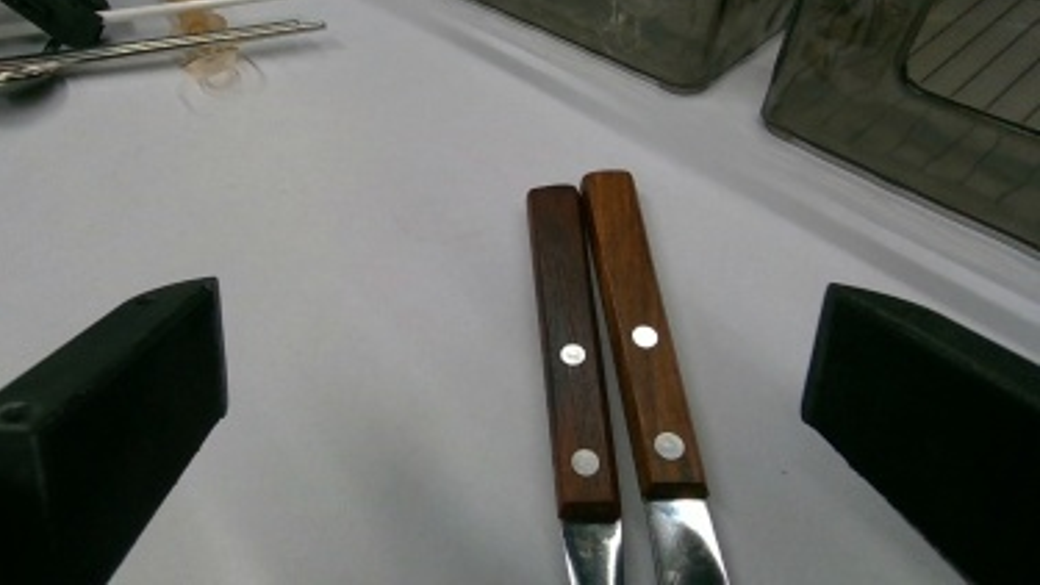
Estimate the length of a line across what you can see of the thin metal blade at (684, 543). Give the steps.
Real span ≈ 1.2 cm
Edges: (655, 549), (715, 538)
Span in pixels = √((715 - 655)² + (549 - 538)²) = 61 px
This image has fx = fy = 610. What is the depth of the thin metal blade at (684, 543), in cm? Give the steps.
Depth = focal length · real span / span in pixels = 610 · 1.2 / 61 = 12.0 cm
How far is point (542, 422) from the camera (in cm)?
14.4
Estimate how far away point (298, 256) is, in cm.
19.0
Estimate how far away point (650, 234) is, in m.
0.178
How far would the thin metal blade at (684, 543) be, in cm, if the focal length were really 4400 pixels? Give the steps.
Depth = focal length · real span / span in pixels = 4400 · 1.2 / 61 = 86.6 cm
